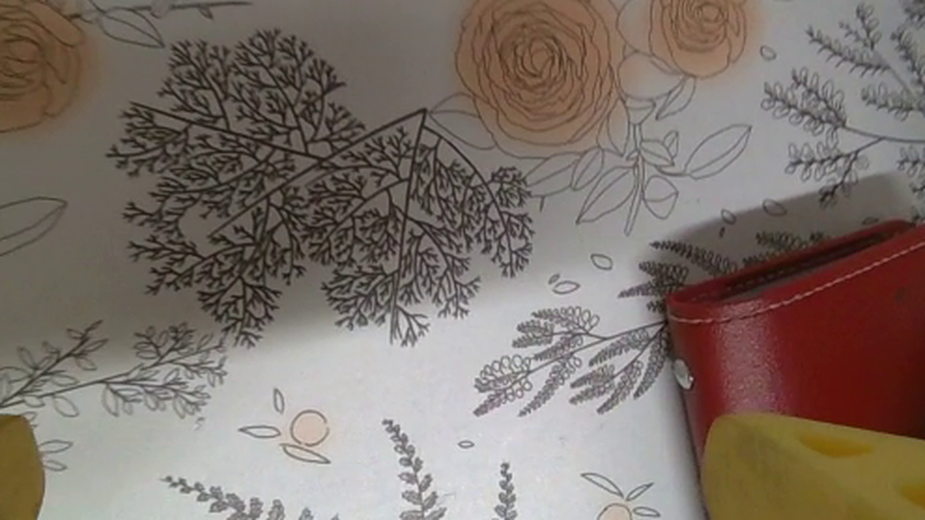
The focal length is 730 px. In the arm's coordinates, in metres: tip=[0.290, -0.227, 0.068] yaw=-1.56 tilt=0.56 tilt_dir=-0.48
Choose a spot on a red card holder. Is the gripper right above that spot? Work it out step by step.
Red card holder: at (851, 330)
Going straight down, the gripper lands at: (322, 361)
Error right in the image ≈ 0.110 m
Error up in the image ≈ 0.002 m
Image right, in the arm's axes = (cos(yaw), sin(yaw)) = (cos(-1.56), sin(-1.56)) = (0.011, -1.000)
Image up, in the arm's axes = (-sin(yaw), cos(yaw)) = (1.000, 0.011)
Move = error right × image right + error up × image up = 0.110 × (0.011, -1.000) + 0.002 × (1.000, 0.011) = (0.003, -0.110) m
Target = tip + move = (0.290, -0.227) + (0.003, -0.110) = (0.293, -0.337) m
Length of the move = √(0.003² + (-0.110)²) = 0.110 m
Lined up (within 0.02 m)? 0.110 ≥ 0.02, so no
